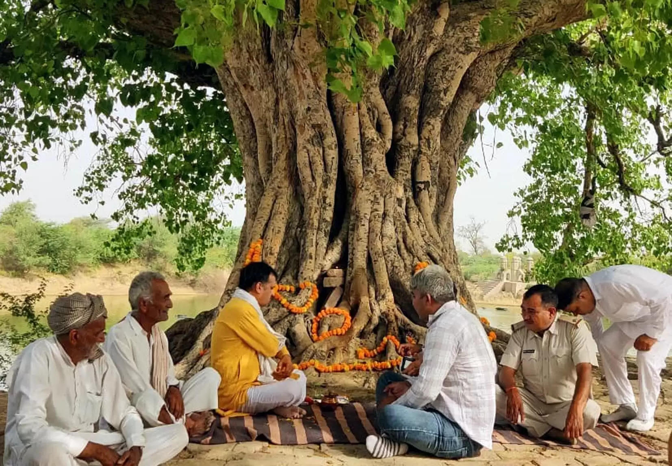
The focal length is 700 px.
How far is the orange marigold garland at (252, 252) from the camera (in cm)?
652.0
